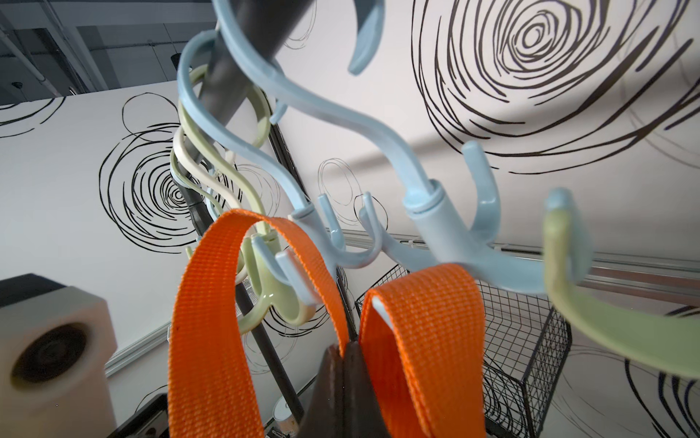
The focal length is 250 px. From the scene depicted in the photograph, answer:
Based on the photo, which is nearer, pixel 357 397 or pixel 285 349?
pixel 357 397

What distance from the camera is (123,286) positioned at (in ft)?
1.948

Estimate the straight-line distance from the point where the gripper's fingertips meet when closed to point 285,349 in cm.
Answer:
84.9

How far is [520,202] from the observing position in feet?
1.128

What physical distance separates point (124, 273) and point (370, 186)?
2.060ft

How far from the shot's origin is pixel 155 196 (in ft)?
2.063

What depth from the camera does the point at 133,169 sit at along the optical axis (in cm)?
60.2

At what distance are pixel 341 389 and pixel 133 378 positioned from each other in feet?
2.679

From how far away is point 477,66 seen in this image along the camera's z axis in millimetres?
313

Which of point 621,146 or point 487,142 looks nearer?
point 621,146

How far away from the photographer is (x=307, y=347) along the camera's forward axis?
88.2 cm

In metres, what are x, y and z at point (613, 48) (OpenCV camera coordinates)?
(0.253, -0.147, 0.228)

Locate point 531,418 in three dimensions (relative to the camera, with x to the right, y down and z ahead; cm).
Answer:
(19.5, 19.3, 25.2)

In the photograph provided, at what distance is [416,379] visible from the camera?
7.4 cm

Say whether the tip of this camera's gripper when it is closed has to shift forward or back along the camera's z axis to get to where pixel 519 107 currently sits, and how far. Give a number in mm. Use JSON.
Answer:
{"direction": "forward", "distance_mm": 204}

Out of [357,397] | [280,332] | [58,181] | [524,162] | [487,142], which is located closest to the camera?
[357,397]

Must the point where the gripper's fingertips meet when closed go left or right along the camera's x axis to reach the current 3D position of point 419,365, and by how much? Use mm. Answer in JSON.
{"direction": "right", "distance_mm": 23}

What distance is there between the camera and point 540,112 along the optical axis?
0.286 m

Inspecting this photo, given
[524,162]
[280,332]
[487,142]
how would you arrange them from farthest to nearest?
[280,332], [487,142], [524,162]

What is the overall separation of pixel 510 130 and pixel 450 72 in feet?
0.360

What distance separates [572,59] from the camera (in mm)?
250

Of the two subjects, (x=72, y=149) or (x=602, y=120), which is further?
(x=72, y=149)

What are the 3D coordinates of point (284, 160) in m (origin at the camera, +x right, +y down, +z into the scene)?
(-0.191, -0.176, 0.804)

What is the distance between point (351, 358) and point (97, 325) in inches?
4.19

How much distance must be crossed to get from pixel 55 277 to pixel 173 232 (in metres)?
0.229

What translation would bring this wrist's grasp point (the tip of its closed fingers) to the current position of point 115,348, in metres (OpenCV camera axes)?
(-0.103, 0.004, 0.015)

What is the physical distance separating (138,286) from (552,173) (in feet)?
2.816
